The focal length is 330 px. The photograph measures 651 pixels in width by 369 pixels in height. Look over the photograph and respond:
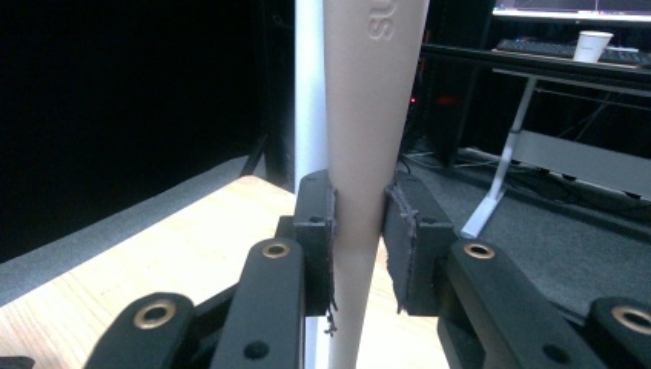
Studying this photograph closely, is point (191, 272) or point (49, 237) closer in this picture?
point (191, 272)

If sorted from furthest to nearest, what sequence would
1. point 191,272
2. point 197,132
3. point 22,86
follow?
1. point 197,132
2. point 22,86
3. point 191,272

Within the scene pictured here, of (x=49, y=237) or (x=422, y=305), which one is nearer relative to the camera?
(x=422, y=305)

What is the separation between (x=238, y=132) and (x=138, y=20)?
0.657 metres

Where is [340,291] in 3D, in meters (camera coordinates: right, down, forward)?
(0.005, 0.039, 0.120)

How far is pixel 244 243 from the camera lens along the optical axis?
0.533 meters

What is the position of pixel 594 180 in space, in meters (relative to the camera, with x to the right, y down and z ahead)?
(1.132, -0.014, 1.388)

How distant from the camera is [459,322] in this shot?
0.233 feet

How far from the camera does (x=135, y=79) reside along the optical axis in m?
1.253

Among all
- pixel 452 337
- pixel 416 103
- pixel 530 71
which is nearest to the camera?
pixel 452 337

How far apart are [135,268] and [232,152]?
4.239 feet

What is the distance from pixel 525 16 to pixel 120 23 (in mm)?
1528

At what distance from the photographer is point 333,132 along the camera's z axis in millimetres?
83

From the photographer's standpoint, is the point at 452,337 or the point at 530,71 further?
the point at 530,71

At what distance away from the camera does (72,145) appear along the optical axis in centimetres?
118.3

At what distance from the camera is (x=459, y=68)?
5.405 ft

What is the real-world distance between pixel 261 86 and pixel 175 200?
2.165 ft

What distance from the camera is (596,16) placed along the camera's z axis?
4.004 feet

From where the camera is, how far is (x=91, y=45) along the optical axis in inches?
43.80

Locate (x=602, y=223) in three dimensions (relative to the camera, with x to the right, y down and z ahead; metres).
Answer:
(1.310, 0.187, 1.562)

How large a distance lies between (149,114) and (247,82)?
19.39 inches

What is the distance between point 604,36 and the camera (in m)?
0.921

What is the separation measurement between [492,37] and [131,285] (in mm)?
1618
